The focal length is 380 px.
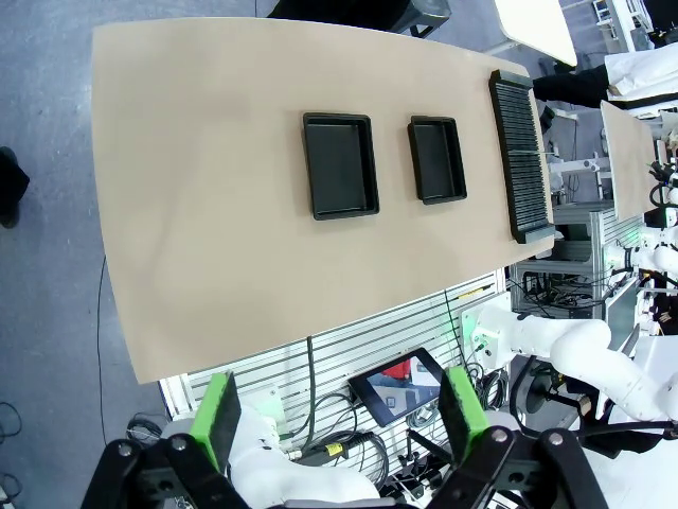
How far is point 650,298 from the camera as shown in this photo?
2010 mm

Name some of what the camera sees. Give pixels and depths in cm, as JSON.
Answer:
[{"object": "long black ribbed rack", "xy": [519, 154], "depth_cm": 94.0}]

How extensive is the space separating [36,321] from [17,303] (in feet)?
0.342

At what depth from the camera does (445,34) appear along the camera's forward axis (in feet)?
6.623

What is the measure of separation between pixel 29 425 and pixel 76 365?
0.372 m

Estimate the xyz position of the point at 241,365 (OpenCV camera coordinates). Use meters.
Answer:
(-0.184, 0.207, 0.737)

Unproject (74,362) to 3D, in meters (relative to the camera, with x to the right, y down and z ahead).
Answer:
(-0.997, 0.385, 1.211)

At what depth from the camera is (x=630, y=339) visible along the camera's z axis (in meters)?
1.834

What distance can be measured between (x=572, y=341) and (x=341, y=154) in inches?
28.44

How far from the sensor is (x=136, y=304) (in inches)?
20.73

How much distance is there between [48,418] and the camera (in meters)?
1.139

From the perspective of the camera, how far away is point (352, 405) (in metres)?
0.876

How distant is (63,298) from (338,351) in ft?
3.531

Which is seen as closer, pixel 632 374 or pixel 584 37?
pixel 632 374

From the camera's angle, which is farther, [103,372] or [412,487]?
[103,372]

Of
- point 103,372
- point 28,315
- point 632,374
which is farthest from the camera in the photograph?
point 103,372

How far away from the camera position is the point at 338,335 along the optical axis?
2.816ft

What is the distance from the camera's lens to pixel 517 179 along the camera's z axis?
937 mm
